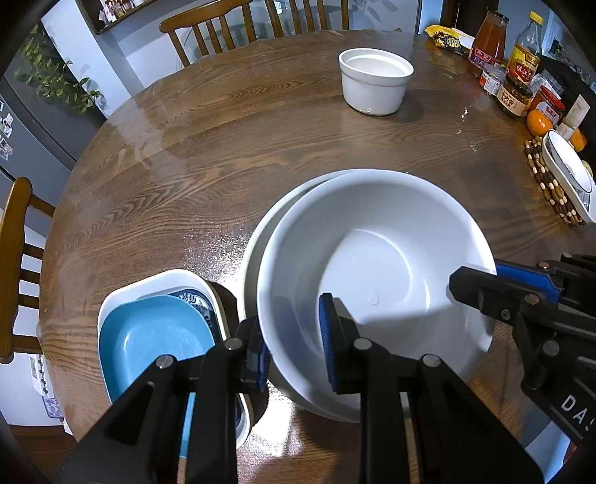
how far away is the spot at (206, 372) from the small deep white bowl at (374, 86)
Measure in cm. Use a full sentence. The estimated distance from the spot at (206, 372) to the small deep white bowl at (374, 86) is 25.9 centimeters.
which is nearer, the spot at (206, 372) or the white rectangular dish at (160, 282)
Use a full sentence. Out of the spot at (206, 372) and the white rectangular dish at (160, 282), closest to the camera is the spot at (206, 372).
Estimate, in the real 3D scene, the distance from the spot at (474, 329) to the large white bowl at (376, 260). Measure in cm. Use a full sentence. Taking depth into account, the spot at (474, 329) and the large white bowl at (376, 260) are 7.3 centimeters apart.
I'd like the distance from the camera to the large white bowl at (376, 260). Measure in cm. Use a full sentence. The large white bowl at (376, 260) is at a depth of 13.4 centimeters.
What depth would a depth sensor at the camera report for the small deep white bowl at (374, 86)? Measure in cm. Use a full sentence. The small deep white bowl at (374, 86) is at a depth of 18.3 centimeters.
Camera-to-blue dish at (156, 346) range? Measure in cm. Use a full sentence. The blue dish at (156, 346) is at a depth of 14.8 centimeters.
